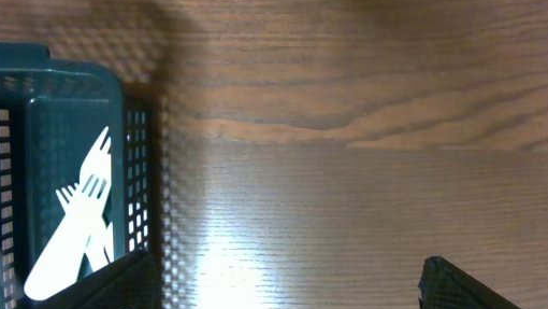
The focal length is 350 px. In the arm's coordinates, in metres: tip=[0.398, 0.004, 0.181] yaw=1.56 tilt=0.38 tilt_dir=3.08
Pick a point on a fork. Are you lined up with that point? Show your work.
Fork: pixel (54, 274)
Spot straight below the gripper: (281, 184)
Error right in the image ~ -0.181 m
Error up in the image ~ -0.072 m
Image right, in the arm's axes = (cos(yaw), sin(yaw)) = (cos(1.56), sin(1.56)) = (0.011, 1.000)
Image up, in the arm's axes = (-sin(yaw), cos(yaw)) = (-1.000, 0.011)
Move = error right * image right + error up * image up = -0.181 * (0.011, 1.000) + (-0.072) * (-1.000, 0.011) = (0.070, -0.182) m
New position = tip + move = (0.398, 0.004) + (0.070, -0.182) = (0.468, -0.178) m
Distance to move = sqrt(0.070**2 + (-0.182)**2) = 0.195 m
Lined up (within 0.02 m)? 0.195 >= 0.02, so no
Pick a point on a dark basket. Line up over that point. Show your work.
Dark basket: pixel (32, 104)
Spot straight below the gripper: (281, 184)
Error right in the image ~ -0.199 m
Error up in the image ~ 0.063 m
Image right, in the arm's axes = (cos(yaw), sin(yaw)) = (cos(1.56), sin(1.56)) = (0.011, 1.000)
Image up, in the arm's axes = (-sin(yaw), cos(yaw)) = (-1.000, 0.011)
Move = error right * image right + error up * image up = -0.199 * (0.011, 1.000) + 0.063 * (-1.000, 0.011) = (-0.065, -0.198) m
New position = tip + move = (0.398, 0.004) + (-0.065, -0.198) = (0.333, -0.194) m
Distance to move = sqrt((-0.065)**2 + (-0.198)**2) = 0.208 m
Lined up before moving (within 0.02 m)? 0.208 >= 0.02, so no
